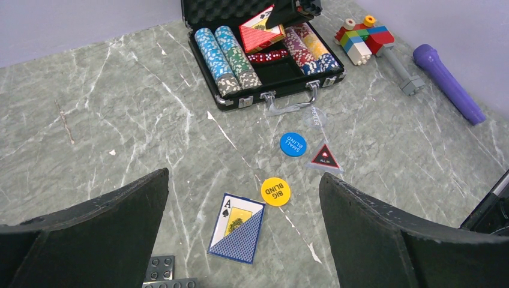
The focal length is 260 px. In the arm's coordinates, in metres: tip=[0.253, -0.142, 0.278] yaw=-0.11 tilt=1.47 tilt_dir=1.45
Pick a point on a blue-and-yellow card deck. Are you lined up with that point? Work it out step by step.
Blue-and-yellow card deck: at (234, 241)
Where the gripper would land if lowered straight down: (223, 255)
Gap right in the image ≈ 0.014 m
Gap up in the image ≈ 0.020 m
Image right, in the arm's axes = (cos(yaw), sin(yaw)) = (cos(-0.11), sin(-0.11)) = (0.994, -0.110)
Image up, in the arm's axes = (-sin(yaw), cos(yaw)) = (0.110, 0.994)
Move = gap right × image right + gap up × image up = 0.014 × (0.994, -0.110) + 0.020 × (0.110, 0.994) = (0.016, 0.018) m
Target = tip + move = (0.253, -0.142) + (0.016, 0.018) = (0.269, -0.124) m
Length of the move = √(0.016² + 0.018²) = 0.024 m
Lined up (within 0.02 m)? 0.024 ≥ 0.02, so no
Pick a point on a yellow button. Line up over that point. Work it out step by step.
Yellow button: at (276, 192)
Where the gripper would land if lowered straight down: (223, 255)
Gap right in the image ≈ 0.079 m
Gap up in the image ≈ 0.104 m
Image right, in the arm's axes = (cos(yaw), sin(yaw)) = (cos(-0.11), sin(-0.11)) = (0.994, -0.110)
Image up, in the arm's axes = (-sin(yaw), cos(yaw)) = (0.110, 0.994)
Move = gap right × image right + gap up × image up = 0.079 × (0.994, -0.110) + 0.104 × (0.110, 0.994) = (0.090, 0.095) m
Target = tip + move = (0.253, -0.142) + (0.090, 0.095) = (0.343, -0.047) m
Length of the move = √(0.090² + 0.095²) = 0.131 m
Lined up to begin with (within 0.02 m)? 0.131 ≥ 0.02, so no
